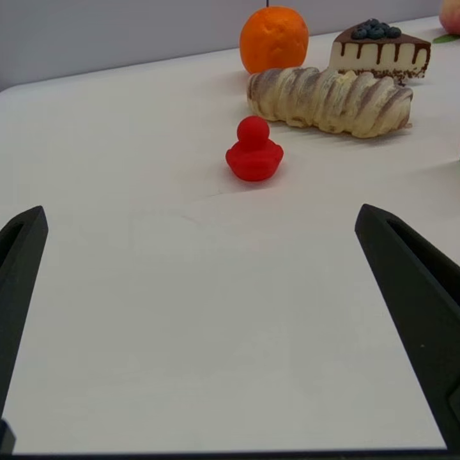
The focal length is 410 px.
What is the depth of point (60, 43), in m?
0.567
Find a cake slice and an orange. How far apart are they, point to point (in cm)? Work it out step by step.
Cake slice: pixel (372, 48), depth ≈ 41.6 cm
Orange: pixel (273, 42), depth ≈ 43.2 cm
Gap in the image plane ≈ 9.8 cm
Depth gap = 43.2 - 41.6 = 1.6 cm
Distance = √(gap in the image plane² + depth gap²) = √(9.8² + 1.6²) = 9.9 cm
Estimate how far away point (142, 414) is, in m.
0.203
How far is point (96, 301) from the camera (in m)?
0.264
